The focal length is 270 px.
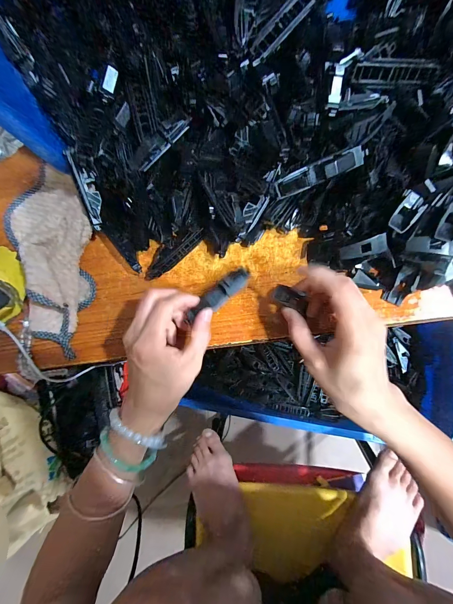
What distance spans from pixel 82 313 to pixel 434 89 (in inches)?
15.57

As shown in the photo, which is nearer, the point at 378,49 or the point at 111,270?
the point at 378,49

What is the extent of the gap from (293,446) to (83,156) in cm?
86.1

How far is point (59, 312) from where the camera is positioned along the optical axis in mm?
296

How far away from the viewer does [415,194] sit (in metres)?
0.238

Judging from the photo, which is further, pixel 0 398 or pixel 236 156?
pixel 0 398

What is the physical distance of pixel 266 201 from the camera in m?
0.266

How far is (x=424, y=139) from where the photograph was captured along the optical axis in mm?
226

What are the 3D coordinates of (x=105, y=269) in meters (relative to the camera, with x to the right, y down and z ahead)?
(-0.141, -0.037, 0.317)

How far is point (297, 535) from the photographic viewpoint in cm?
42.0

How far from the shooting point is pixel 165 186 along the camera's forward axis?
0.271 metres

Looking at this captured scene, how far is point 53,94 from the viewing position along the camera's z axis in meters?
0.270

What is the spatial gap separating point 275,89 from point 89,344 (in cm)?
30.1

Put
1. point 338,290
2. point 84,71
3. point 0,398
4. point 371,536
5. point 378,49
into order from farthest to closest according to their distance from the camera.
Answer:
point 0,398
point 371,536
point 84,71
point 378,49
point 338,290

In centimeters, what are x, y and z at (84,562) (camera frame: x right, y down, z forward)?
(-13.0, 23.8, 25.0)

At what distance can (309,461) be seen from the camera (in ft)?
2.637

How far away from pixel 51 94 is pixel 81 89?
2.9 centimetres

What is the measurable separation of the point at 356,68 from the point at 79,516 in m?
0.460

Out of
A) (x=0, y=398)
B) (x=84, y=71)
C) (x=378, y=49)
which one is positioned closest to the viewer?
(x=378, y=49)

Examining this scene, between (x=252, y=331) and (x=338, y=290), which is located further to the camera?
(x=252, y=331)

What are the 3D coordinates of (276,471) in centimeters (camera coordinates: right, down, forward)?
(9.6, 32.8, 52.7)

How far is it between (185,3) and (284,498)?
629 mm

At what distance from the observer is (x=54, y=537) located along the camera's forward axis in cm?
25.0
